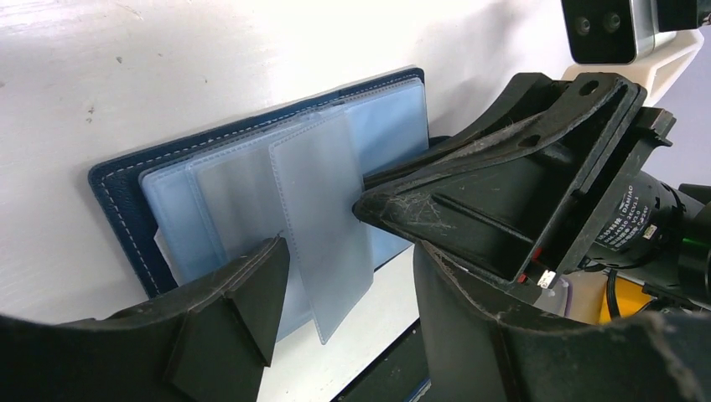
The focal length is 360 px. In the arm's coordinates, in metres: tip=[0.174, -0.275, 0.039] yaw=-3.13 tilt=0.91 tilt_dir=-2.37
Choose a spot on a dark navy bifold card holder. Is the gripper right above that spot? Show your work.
Dark navy bifold card holder: at (114, 175)
Spot straight below the gripper: (317, 230)
Offset right in the image ≈ -0.072 m
Offset up in the image ≈ 0.036 m
Image right, in the arm's axes = (cos(yaw), sin(yaw)) = (cos(-3.13), sin(-3.13)) = (-1.000, -0.012)
Image up, in the arm's axes = (-sin(yaw), cos(yaw)) = (0.012, -1.000)
Move = offset right * image right + offset up * image up = -0.072 * (-1.000, -0.012) + 0.036 * (0.012, -1.000) = (0.072, -0.035) m
Goal = tip + move = (0.174, -0.275) + (0.072, -0.035) = (0.246, -0.310) m
Length of the move = sqrt(0.072^2 + (-0.035)^2) = 0.080 m
Lined up (within 0.02 m)? 0.080 >= 0.02, so no
